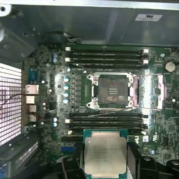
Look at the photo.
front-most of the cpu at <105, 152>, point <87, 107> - the cpu at <105, 152>
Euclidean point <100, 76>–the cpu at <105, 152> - 17.5 cm
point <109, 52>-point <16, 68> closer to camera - point <16, 68>
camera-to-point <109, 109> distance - 29.4 cm
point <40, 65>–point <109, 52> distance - 14.1 cm
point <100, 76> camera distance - 29.5 cm
